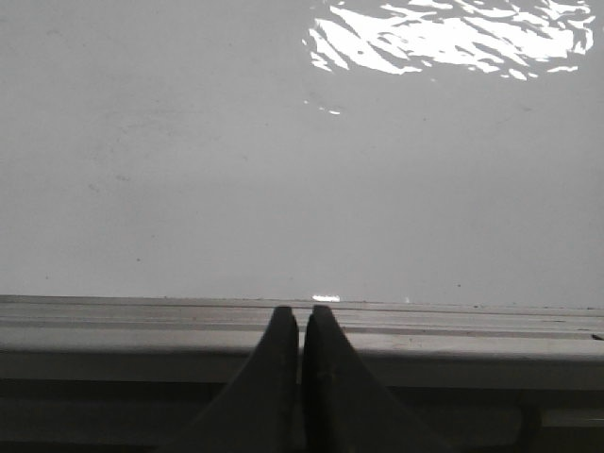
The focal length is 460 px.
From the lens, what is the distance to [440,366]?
16.7 cm

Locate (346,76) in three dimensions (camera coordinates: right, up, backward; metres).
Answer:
(0.018, 0.053, -0.189)

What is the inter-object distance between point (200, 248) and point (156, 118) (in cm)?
5.5

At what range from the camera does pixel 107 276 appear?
17.5cm

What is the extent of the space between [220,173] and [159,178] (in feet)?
0.077

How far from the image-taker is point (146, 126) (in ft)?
0.606

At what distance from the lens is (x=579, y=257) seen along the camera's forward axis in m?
0.177

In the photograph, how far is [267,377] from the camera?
80mm

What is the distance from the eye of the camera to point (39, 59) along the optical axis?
7.35 inches

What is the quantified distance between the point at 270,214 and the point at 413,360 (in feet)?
0.244

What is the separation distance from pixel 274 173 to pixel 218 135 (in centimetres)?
2.7

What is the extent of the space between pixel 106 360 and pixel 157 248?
42 mm

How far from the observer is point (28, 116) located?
18.4 centimetres

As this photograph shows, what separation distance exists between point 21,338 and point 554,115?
0.215 m

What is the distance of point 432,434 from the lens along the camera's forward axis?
67mm

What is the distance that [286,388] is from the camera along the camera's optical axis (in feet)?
0.254

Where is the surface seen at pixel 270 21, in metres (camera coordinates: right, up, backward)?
(-0.013, 0.076, -0.191)

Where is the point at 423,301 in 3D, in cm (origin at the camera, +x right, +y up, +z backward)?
(4.5, -3.5, -17.5)
